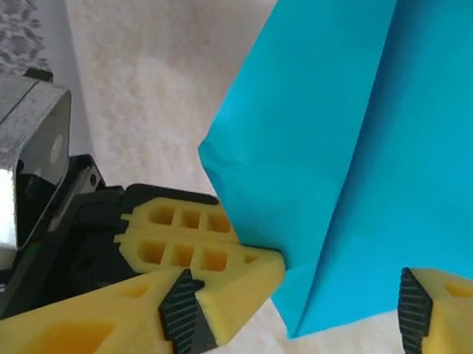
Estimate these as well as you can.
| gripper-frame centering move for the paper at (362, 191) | right 0.026 m / down 0.029 m |
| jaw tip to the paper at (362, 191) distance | 0.085 m |
